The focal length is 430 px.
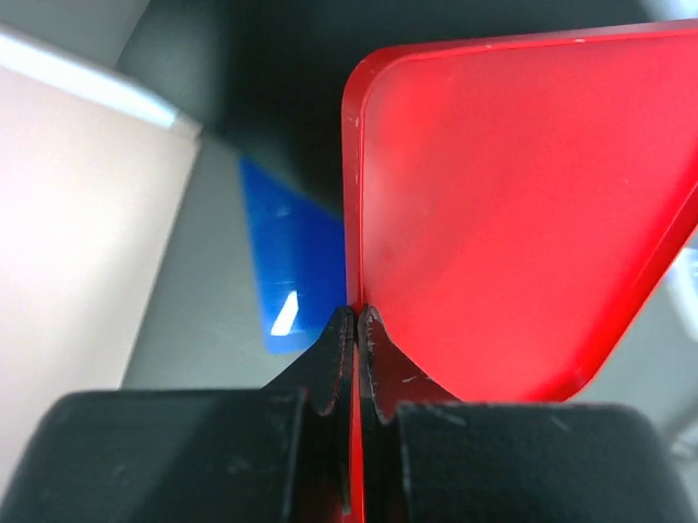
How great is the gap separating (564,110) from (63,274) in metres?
0.231

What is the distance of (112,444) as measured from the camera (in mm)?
32

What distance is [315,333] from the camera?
0.260m

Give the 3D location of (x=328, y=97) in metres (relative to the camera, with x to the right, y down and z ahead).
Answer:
(-0.012, -0.079, 0.204)

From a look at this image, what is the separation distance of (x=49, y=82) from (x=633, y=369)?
1.408 ft

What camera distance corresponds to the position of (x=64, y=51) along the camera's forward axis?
0.176m

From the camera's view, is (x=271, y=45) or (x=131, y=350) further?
(x=131, y=350)

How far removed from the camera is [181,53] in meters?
0.183

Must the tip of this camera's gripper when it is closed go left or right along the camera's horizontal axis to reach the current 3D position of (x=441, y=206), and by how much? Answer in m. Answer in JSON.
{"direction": "right", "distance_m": 0.031}

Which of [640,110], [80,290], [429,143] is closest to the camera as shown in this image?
[429,143]

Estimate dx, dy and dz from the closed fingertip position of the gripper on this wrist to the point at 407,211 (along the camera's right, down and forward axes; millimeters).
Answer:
(18, -37, 3)

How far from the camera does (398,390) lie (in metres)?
0.078

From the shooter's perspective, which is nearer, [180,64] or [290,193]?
[180,64]

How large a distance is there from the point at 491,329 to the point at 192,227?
16.1 cm

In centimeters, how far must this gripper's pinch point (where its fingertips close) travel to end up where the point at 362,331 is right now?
3.3

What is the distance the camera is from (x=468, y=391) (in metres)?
0.239

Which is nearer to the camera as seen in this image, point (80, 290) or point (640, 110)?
point (640, 110)

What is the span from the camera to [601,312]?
243 mm

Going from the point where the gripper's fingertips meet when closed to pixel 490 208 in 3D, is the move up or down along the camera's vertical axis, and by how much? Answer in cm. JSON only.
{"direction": "up", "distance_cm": 4.0}

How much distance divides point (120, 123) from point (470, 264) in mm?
168

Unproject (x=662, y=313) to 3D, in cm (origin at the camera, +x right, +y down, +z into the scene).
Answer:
(24.2, 4.0, 33.1)

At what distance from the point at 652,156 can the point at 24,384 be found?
1.044ft

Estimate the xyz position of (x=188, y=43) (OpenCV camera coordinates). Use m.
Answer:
(-0.072, -0.094, 0.181)

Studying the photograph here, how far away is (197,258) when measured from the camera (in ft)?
0.745

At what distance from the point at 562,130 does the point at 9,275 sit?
24.9 cm

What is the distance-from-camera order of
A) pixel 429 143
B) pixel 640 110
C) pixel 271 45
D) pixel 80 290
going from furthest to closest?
pixel 80 290 → pixel 271 45 → pixel 640 110 → pixel 429 143

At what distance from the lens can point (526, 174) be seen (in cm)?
16.4
